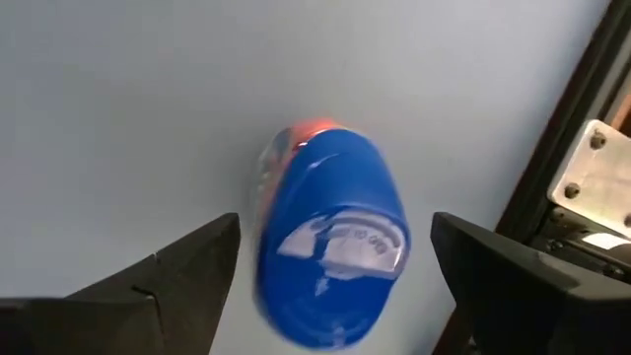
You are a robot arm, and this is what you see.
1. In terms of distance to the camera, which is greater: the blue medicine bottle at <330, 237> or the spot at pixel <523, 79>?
The spot at pixel <523, 79>.
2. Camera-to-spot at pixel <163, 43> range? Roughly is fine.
Approx. 14 cm.
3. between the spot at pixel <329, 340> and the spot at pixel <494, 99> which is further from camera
The spot at pixel <494, 99>.
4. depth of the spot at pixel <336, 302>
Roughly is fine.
Approx. 9 cm.
